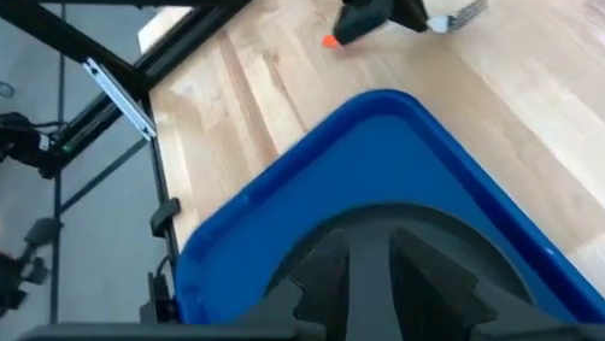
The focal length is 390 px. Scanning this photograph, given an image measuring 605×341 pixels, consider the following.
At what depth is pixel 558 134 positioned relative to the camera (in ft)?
1.04

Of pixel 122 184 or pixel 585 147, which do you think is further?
pixel 122 184

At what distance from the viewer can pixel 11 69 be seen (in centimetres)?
391.3

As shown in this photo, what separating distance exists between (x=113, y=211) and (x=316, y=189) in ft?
6.71

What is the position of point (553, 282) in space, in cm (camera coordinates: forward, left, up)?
(27.6, -18.7, -8.3)

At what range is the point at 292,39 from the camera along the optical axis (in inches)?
21.64

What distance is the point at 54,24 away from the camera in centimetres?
58.1

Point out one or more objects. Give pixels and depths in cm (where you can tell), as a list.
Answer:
- handle (333,40)
- tines (468,12): 40.9 cm

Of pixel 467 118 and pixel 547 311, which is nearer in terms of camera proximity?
pixel 547 311

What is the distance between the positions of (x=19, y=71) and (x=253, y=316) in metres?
4.64

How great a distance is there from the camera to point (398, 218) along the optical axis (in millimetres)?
342

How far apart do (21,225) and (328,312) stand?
3331 millimetres

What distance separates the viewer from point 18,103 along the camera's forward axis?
3539 millimetres

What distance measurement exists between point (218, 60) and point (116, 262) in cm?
171.9

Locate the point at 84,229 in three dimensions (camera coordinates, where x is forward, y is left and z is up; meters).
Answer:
(2.282, 1.225, -0.336)

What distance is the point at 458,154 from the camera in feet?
1.11

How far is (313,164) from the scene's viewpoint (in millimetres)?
447

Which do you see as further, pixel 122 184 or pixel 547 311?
pixel 122 184
